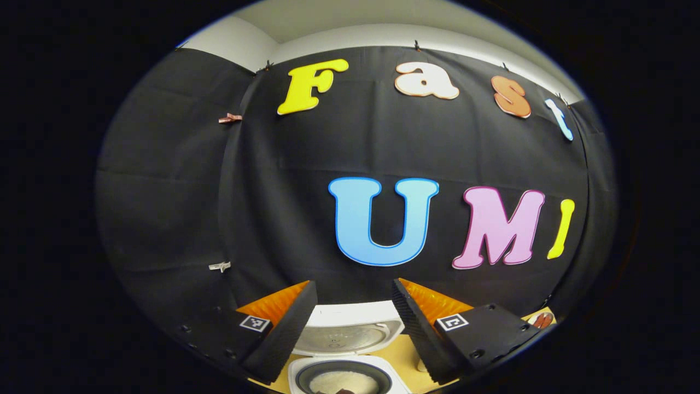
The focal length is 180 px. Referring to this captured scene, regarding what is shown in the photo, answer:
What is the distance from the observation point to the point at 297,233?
1.839ft

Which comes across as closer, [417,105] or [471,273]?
[471,273]

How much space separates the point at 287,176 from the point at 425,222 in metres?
0.490

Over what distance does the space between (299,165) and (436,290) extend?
66.1 centimetres

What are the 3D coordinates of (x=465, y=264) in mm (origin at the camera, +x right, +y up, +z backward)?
(357, -224, -429)

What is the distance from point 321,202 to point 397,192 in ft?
0.800

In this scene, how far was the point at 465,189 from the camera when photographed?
1.457ft

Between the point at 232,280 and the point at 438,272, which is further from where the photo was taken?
the point at 232,280

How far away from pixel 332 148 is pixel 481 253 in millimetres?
626

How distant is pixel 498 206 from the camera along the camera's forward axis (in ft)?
1.306

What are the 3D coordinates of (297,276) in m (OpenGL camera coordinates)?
(-0.189, -0.303, -0.543)

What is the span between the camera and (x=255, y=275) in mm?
578

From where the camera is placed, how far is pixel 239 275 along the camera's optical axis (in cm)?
58.1

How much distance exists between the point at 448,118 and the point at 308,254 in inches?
27.14

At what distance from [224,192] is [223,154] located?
0.188 m

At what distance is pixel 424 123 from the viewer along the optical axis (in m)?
0.472

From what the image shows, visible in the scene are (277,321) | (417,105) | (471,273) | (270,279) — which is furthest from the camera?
(270,279)

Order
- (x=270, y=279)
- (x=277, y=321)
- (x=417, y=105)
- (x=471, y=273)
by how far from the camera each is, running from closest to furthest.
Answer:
(x=277, y=321)
(x=471, y=273)
(x=417, y=105)
(x=270, y=279)

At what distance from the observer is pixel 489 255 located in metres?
0.405

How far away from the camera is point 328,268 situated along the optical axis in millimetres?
527

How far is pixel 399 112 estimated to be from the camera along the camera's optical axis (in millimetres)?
491

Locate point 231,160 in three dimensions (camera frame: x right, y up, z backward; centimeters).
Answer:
(-49.9, 19.1, -59.0)
